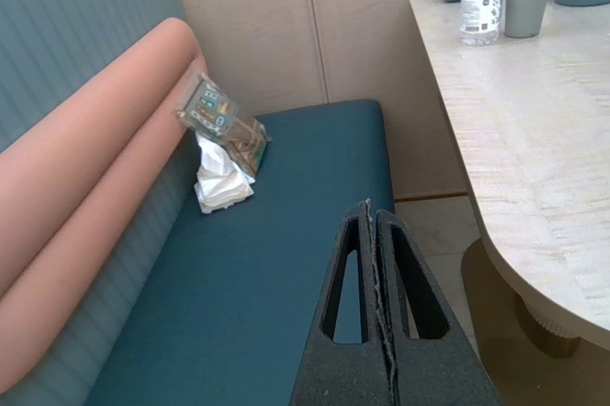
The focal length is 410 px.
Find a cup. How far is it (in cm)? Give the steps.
Location: (524, 20)
Edges: (506, 19), (542, 19)
Size in pixels = 542 − 506 = 36 px
Actual size ≈ 6.1 cm
Distance = focal length × actual size ÷ size in pixels = 410 × 6.1 ÷ 36 = 69.5 cm
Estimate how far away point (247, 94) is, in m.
1.494
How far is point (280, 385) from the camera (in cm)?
64.5
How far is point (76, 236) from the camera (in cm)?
66.8
